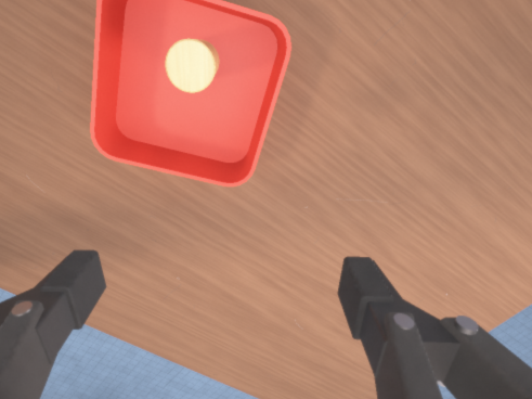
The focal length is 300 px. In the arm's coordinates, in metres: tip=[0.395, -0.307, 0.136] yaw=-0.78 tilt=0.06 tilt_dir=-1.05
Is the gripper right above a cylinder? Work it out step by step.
Cylinder: at (192, 64)
Spot straight below the gripper: (227, 133)
Gap right in the picture: about -0.019 m
Gap up in the picture: about 0.060 m
Picture right, in the arm's axes = (cos(yaw), sin(yaw)) = (cos(-0.78), sin(-0.78)) = (0.711, -0.703)
Picture up, in the arm's axes = (-sin(yaw), cos(yaw)) = (0.703, 0.711)
Move = gap right * picture right + gap up * picture up = -0.019 * (0.711, -0.703) + 0.060 * (0.703, 0.711) = (0.029, 0.056) m
Target = tip + move = (0.395, -0.307) + (0.029, 0.056) = (0.424, -0.251) m
Length of the move = sqrt(0.029^2 + 0.056^2) = 0.063 m
Lined up (within 0.02 m)? 0.063 >= 0.02, so no
